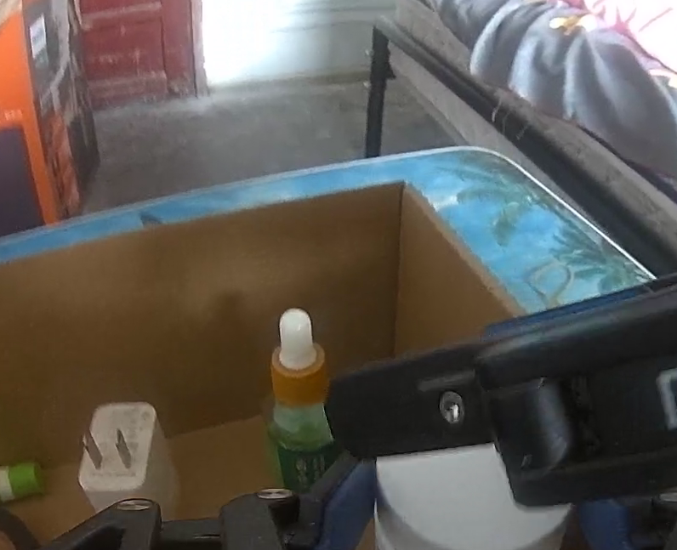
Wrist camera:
How far does the spot at (406, 36) lie from the point of view of this shot? (in mm) Reply in plain English. It's roughly 1169 millimetres from the lens.
Locate a brown cardboard box with one point. (48, 302)
Work out how far the spot at (450, 428) is from the camera's viewpoint. (in mm) Reply in plain English. Depth: 102 millimetres.
